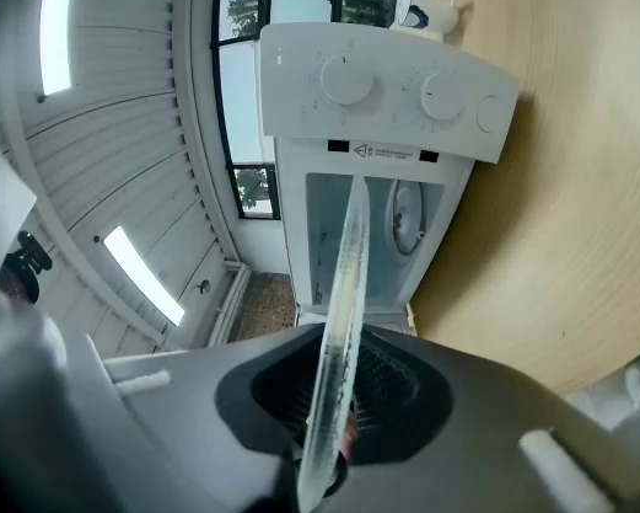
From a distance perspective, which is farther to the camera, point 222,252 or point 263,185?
point 222,252

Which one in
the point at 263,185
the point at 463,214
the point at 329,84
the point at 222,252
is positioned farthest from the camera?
the point at 222,252

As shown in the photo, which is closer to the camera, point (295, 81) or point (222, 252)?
point (295, 81)

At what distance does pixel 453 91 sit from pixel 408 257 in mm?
290

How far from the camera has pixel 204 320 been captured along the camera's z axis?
243.0 cm

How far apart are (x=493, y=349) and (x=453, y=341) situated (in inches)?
3.29

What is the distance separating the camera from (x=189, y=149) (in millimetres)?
1737

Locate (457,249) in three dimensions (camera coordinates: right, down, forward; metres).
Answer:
(0.204, -0.008, 0.233)

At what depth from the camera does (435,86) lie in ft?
0.301

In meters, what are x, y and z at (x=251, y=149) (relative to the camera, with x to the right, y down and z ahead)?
(-0.842, -1.242, 1.954)

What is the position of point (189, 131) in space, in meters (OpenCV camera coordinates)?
(-1.481, -1.331, 1.594)

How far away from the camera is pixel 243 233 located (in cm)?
265.3

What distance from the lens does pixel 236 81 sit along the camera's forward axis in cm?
144.1

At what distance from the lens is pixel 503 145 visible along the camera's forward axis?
11.2 cm

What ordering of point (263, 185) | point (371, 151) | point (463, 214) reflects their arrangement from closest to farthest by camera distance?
point (371, 151)
point (463, 214)
point (263, 185)

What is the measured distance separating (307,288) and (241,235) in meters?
2.647

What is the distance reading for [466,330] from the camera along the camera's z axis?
0.211 metres

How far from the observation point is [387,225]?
463mm

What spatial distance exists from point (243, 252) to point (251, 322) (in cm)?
109.7

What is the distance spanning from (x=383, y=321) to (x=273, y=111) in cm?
38.7

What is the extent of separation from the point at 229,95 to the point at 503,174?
2.490 m

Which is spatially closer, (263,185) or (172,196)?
(172,196)

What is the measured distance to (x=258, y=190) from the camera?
2.300 m
